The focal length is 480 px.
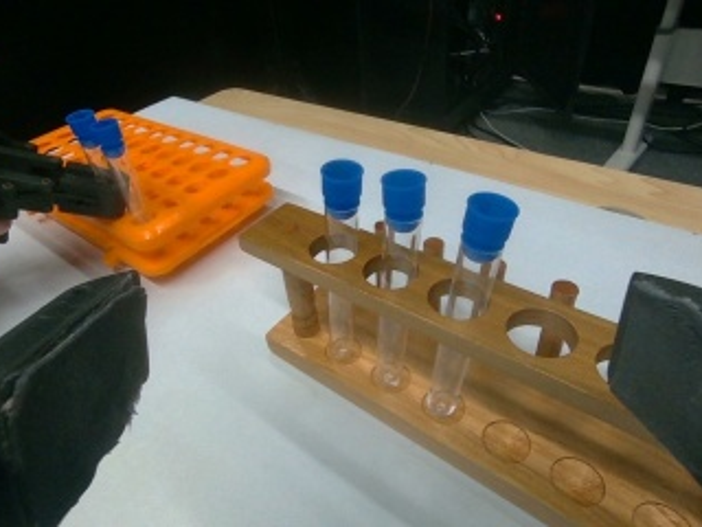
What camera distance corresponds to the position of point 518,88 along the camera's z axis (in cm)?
209.6

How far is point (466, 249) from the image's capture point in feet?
0.530

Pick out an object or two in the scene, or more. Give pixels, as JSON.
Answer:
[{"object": "wooden rack", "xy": [477, 363]}]

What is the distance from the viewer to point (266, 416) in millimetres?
246

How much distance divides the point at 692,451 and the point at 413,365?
0.174 m

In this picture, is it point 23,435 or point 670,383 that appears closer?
point 23,435

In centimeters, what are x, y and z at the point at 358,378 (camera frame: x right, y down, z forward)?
(0.4, 5.8, 24.1)

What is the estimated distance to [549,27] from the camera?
1666mm

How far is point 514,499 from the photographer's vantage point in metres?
0.201

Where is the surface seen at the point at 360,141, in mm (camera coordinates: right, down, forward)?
(10, -133, 521)

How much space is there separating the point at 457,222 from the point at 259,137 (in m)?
0.253

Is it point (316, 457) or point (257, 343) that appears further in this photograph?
point (257, 343)

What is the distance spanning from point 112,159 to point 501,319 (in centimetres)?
23.6

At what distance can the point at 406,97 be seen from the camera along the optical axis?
64.74 inches

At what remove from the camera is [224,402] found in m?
0.253

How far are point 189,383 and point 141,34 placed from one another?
4.136 feet

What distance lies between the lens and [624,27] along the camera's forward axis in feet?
6.032

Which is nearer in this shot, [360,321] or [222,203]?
[360,321]
